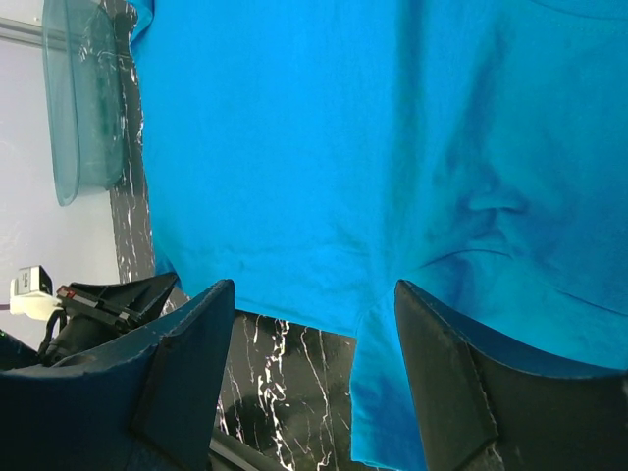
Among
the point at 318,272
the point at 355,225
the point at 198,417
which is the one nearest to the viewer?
the point at 198,417

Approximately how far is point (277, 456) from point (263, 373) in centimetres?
8.1

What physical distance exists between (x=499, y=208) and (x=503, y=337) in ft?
0.380

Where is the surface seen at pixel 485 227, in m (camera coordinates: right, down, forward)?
(0.085, -0.006, 0.194)

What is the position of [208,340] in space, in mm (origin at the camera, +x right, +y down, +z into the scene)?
(-33, 30, 114)

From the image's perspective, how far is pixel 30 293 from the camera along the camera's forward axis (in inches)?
17.04

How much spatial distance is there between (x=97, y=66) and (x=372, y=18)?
0.626 m

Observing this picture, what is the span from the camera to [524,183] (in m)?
0.180

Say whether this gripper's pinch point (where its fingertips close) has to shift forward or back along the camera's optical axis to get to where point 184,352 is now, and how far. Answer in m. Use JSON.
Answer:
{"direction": "back", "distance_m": 0.055}

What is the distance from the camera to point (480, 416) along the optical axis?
0.073 meters

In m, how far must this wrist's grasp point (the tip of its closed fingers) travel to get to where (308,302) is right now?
0.163

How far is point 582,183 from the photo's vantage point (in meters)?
0.162

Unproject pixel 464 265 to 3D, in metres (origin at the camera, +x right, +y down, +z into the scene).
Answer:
(0.077, 0.013, 0.202)

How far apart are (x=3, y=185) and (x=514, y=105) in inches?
33.25

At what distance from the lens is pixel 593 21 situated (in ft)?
0.511

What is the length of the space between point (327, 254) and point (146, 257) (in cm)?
43.0

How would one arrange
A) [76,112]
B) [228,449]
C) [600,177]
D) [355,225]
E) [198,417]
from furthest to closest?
[76,112] > [228,449] > [355,225] > [600,177] > [198,417]

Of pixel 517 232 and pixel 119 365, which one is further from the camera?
pixel 517 232

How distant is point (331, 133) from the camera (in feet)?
0.902

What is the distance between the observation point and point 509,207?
0.185m

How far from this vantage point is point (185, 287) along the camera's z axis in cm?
49.8

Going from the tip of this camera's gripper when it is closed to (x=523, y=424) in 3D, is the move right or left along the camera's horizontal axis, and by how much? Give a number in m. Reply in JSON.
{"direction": "right", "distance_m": 0.033}

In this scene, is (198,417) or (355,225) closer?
(198,417)

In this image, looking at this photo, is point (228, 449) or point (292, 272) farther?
point (228, 449)

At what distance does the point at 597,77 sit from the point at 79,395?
20.1 centimetres

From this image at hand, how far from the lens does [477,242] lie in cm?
19.7

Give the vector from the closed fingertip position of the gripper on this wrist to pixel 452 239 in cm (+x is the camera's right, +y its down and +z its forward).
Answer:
(7.4, -1.9, 5.6)
